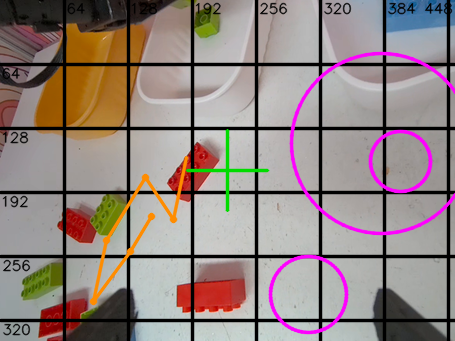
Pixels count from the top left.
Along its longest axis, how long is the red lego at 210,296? 7.0 centimeters
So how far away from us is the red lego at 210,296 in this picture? 24.9 centimeters
